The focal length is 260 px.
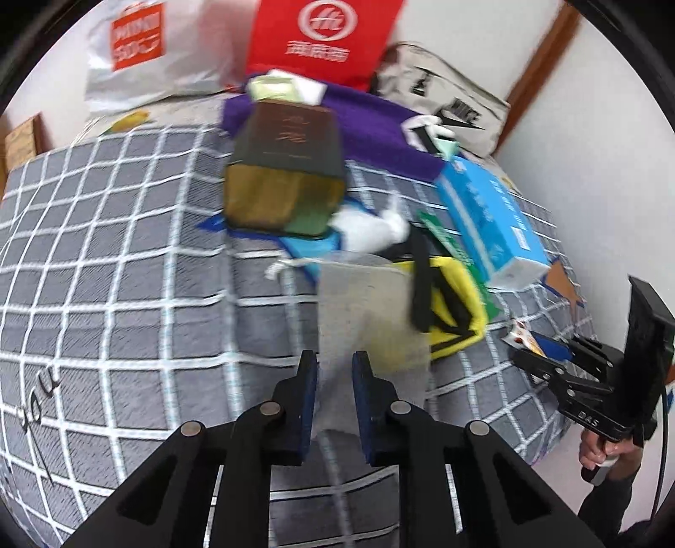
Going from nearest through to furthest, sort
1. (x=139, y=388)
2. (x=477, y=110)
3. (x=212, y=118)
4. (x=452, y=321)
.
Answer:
1. (x=139, y=388)
2. (x=452, y=321)
3. (x=212, y=118)
4. (x=477, y=110)

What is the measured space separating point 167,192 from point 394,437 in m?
0.223

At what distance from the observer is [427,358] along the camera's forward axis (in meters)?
0.150

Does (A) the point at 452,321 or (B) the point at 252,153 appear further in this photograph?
(A) the point at 452,321

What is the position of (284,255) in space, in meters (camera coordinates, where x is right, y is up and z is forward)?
(-0.034, 0.027, 0.182)

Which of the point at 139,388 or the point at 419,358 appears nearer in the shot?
the point at 139,388

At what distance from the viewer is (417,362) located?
148 mm

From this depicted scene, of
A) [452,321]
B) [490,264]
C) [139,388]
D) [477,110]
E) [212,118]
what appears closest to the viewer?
[139,388]

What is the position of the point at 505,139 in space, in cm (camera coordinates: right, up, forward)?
(55.2, 49.3, 58.3)

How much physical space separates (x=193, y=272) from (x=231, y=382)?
0.076m

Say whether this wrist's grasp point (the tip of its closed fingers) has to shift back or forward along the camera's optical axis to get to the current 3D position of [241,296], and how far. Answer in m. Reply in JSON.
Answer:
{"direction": "forward", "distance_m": 0.023}

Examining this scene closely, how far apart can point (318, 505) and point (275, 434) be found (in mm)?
79

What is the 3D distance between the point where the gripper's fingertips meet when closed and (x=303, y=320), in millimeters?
38

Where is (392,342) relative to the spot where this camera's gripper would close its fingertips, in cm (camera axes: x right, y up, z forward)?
(3.4, 0.7, 1.3)

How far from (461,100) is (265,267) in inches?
20.69

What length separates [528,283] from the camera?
0.242 metres

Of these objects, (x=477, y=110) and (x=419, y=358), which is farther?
(x=477, y=110)

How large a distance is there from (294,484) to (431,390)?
0.358 ft

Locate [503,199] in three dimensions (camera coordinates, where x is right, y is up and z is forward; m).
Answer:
(0.194, 0.107, 0.234)

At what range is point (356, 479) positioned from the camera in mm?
117

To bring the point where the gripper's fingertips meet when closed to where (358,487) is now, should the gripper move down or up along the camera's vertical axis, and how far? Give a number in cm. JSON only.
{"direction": "down", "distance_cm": 7.3}

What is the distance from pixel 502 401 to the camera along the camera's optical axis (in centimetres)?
17.7

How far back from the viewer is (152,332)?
0.122 metres

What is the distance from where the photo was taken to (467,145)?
1.484 feet

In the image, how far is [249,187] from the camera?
0.486 ft

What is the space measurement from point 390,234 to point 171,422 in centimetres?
19.8

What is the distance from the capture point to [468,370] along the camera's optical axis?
0.592ft
